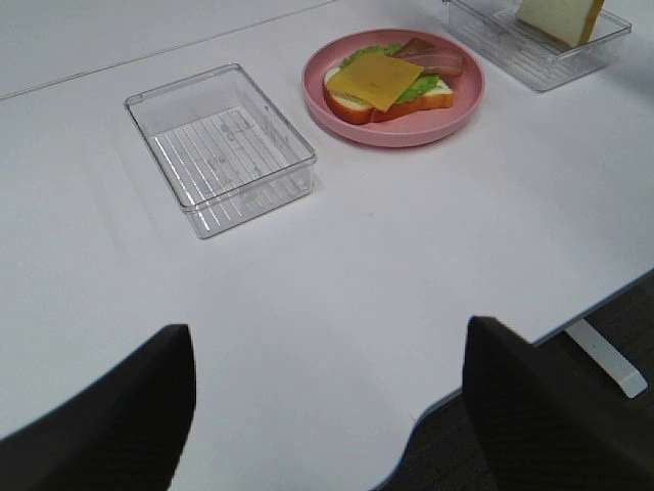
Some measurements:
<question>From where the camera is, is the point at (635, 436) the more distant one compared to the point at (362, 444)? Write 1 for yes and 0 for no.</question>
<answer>0</answer>
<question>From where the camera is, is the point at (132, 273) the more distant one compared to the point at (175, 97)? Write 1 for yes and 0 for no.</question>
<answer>0</answer>
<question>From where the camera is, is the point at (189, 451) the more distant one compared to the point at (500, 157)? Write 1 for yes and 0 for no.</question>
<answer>0</answer>
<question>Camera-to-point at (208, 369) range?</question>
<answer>384 mm</answer>
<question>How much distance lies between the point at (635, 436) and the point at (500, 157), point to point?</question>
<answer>495 mm</answer>
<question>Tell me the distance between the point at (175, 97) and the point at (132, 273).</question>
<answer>216 mm</answer>
